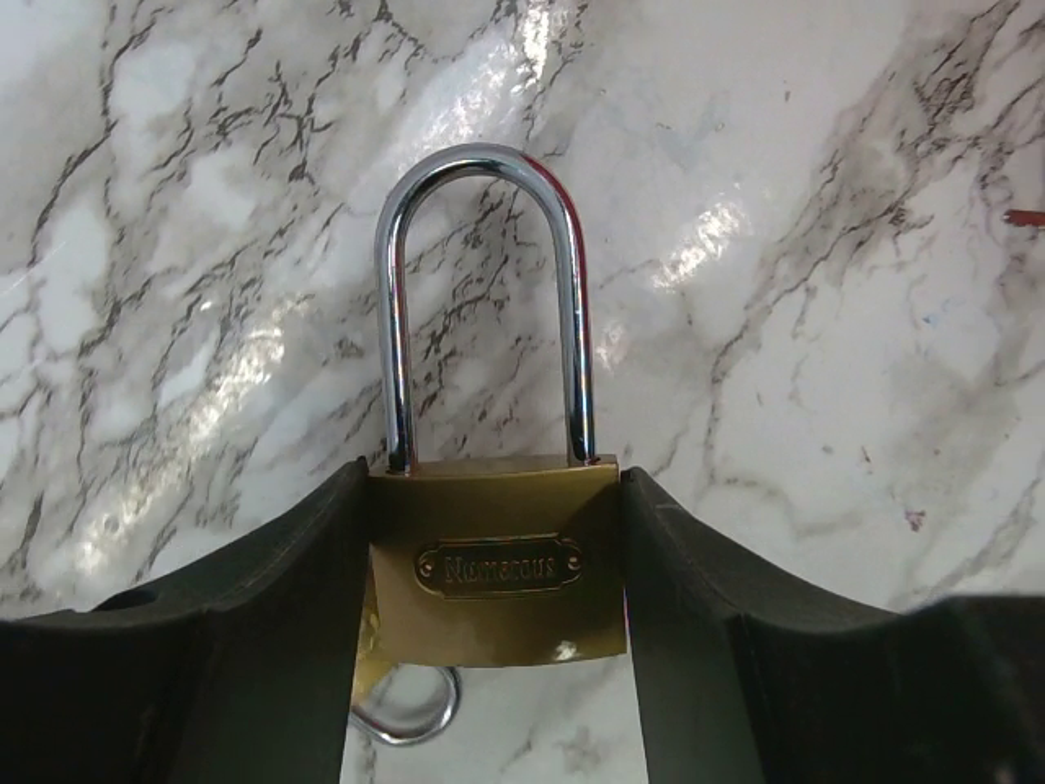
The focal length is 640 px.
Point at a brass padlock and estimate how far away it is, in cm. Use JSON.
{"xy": [495, 554], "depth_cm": 13.7}
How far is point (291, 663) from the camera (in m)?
0.089
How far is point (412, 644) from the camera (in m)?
0.140
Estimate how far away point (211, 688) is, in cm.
6.7
